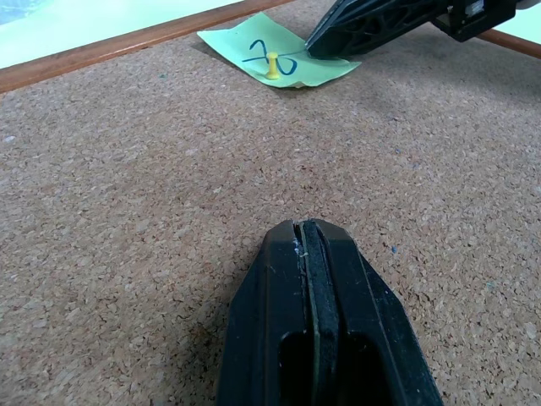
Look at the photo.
Can you tell me which is farther away, the spot at [444, 221] or the spot at [210, 370]?
Answer:
The spot at [444, 221].
Can you tell if the spot at [166, 362] is more than 4.2 cm away from the camera? (yes/no)
Answer:
Yes.
From where this photo was taken, how far away is the spot at [375, 50]? Roughly is fine.
Answer:
20 cm.
Say the depth of the spot at [133, 215]. Roughly is fine.
Answer:
11 cm.
